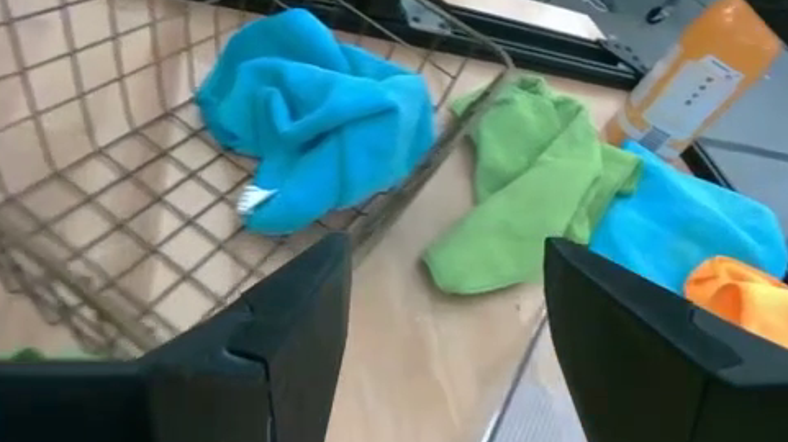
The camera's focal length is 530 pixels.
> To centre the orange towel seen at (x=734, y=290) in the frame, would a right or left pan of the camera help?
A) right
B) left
A
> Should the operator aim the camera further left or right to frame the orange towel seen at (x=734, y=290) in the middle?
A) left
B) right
B
